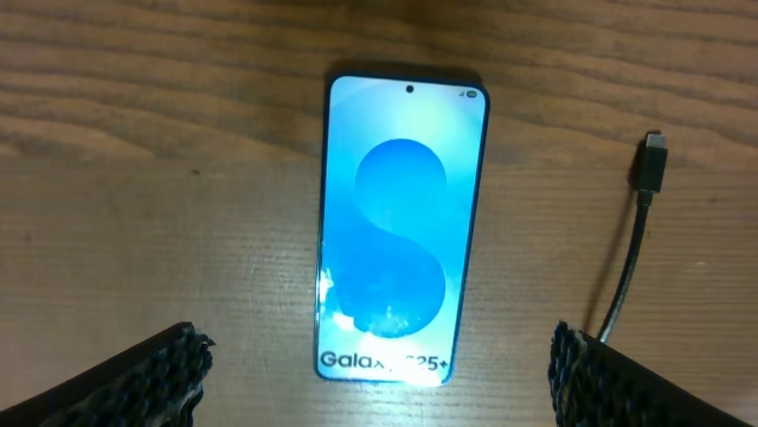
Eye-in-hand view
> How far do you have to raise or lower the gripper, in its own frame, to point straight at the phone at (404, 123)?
Up by 3.2 centimetres
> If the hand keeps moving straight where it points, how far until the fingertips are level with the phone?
10.5 centimetres
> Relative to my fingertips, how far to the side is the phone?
Right by 1.1 centimetres
